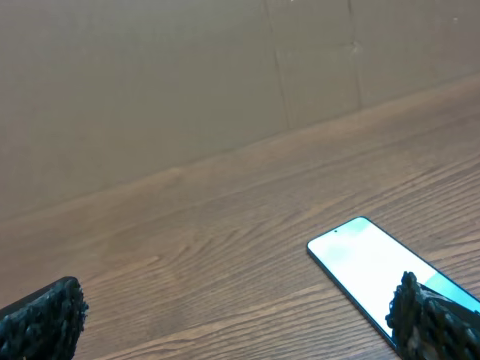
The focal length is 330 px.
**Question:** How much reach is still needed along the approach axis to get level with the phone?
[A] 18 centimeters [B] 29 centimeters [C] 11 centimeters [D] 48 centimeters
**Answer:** A

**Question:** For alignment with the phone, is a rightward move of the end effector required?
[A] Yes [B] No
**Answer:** A

